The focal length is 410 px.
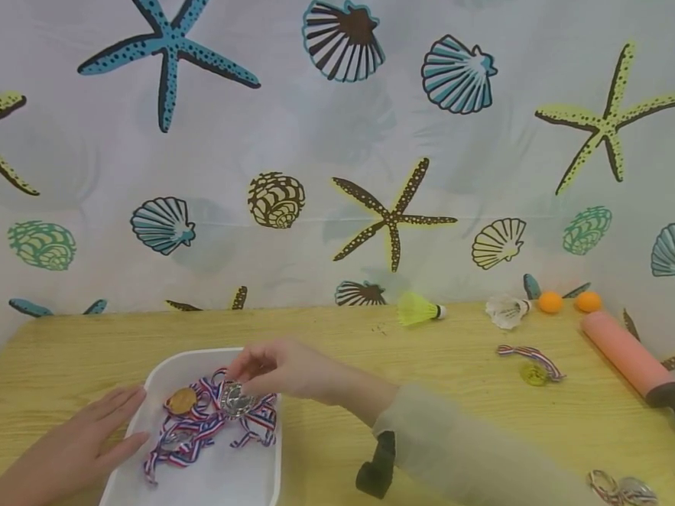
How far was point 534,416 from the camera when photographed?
1.729 ft

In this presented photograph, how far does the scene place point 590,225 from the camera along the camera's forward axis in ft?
2.15

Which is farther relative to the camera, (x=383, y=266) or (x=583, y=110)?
(x=383, y=266)

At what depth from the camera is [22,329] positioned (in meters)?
0.68

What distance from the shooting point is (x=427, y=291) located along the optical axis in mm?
705

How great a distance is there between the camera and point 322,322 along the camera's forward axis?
0.69 meters

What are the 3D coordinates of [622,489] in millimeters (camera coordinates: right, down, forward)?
(319, 294, 443)

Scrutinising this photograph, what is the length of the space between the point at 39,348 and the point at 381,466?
0.57 metres

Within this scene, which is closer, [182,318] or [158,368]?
[158,368]

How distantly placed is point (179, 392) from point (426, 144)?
497 mm

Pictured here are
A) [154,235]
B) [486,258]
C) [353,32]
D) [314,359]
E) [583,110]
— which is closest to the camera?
[314,359]

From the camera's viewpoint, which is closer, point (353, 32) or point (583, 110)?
point (353, 32)

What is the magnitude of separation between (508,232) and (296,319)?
1.272ft

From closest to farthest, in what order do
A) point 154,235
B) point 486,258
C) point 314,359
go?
point 314,359 < point 154,235 < point 486,258

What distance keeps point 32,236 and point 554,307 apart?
83.8cm

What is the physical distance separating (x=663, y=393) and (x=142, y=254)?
774 millimetres

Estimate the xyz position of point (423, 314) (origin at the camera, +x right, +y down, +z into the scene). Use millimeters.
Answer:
(143, 113, 668)

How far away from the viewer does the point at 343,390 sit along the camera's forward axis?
1.216ft

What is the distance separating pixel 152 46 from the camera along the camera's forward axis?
1.547ft

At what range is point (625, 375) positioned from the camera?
1.894 feet

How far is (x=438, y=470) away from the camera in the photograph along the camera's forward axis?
328 millimetres

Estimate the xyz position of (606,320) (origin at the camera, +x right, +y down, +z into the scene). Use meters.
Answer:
(0.428, 0.119, 0.631)

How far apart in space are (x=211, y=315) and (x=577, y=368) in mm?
588
